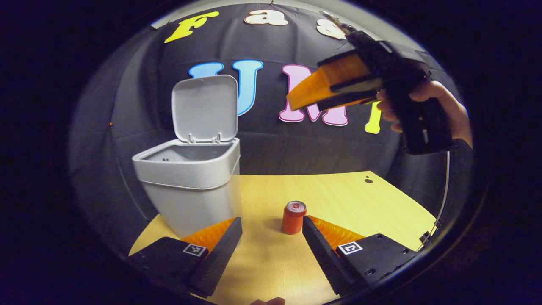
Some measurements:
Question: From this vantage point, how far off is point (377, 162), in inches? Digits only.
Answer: 27.1

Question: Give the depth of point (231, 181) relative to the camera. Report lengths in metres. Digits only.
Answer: 0.252

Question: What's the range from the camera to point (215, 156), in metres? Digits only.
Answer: 0.354

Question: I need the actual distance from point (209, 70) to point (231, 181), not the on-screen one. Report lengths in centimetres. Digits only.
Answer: 54.8

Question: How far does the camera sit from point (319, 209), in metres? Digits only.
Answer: 0.445

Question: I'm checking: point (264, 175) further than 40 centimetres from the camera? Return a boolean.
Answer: true

